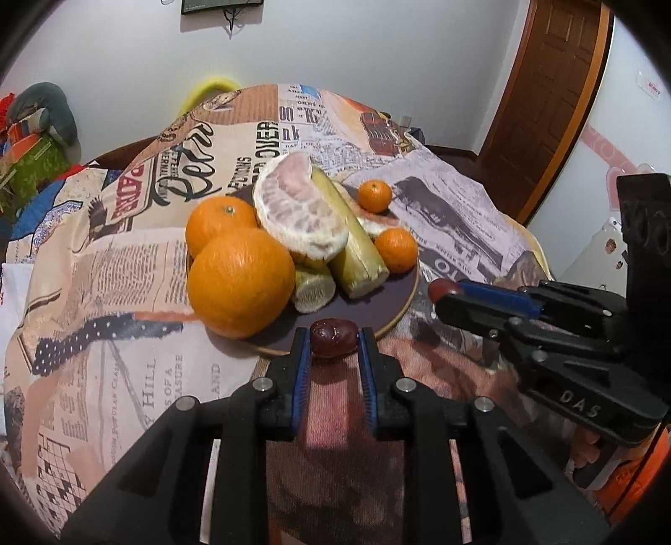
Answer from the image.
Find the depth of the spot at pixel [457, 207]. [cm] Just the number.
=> 33.1
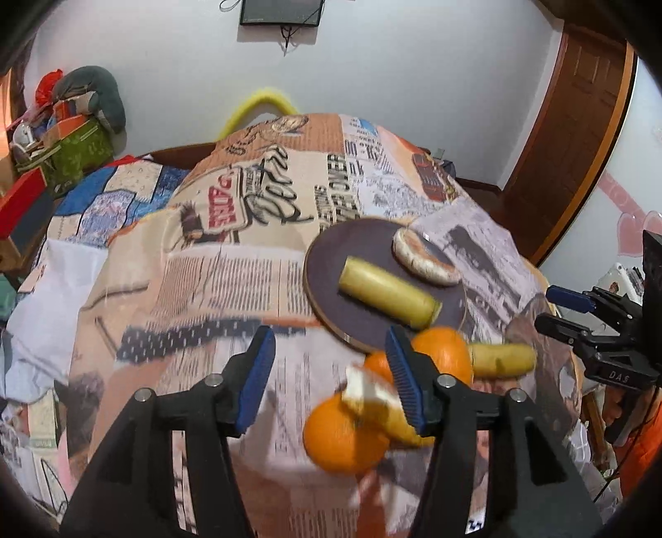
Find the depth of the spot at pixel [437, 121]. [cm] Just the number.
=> 145.8
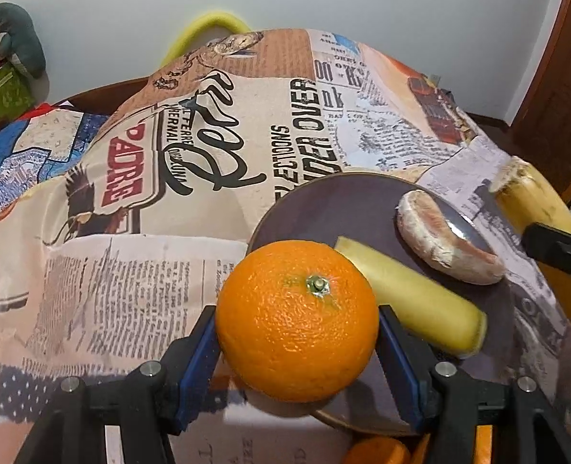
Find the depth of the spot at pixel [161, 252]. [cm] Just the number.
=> 18.0
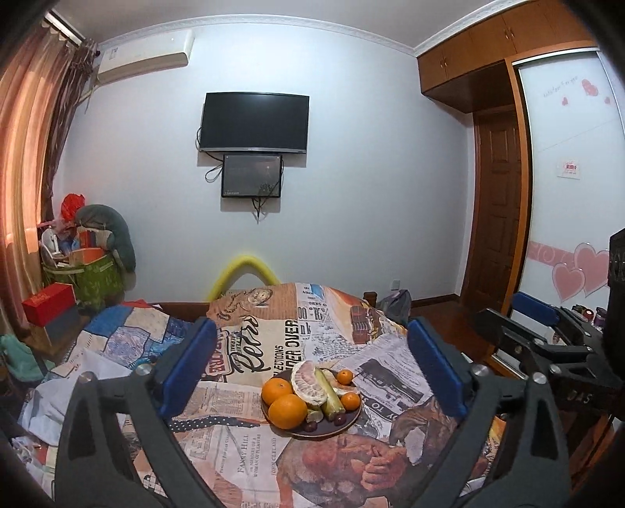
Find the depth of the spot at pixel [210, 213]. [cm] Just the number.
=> 152.6
